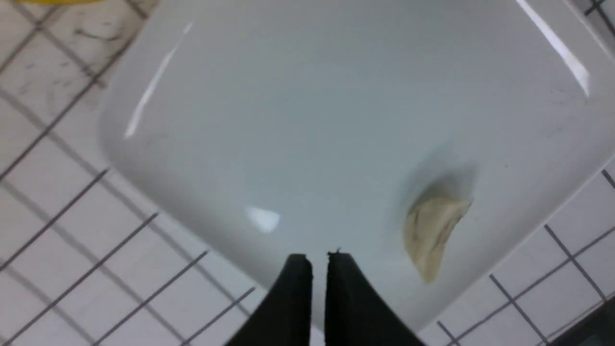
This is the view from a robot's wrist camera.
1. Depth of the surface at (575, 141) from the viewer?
Approximately 25.1 cm.
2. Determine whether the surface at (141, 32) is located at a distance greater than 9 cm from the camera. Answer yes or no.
Yes.
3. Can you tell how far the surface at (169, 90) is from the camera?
Approximately 23.2 cm.
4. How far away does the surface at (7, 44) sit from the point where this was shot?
Approximately 23.2 cm.
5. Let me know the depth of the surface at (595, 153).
Approximately 24.9 cm.
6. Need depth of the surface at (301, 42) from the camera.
Approximately 23.1 cm.
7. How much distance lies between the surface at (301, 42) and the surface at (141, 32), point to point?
Approximately 8.0 cm.
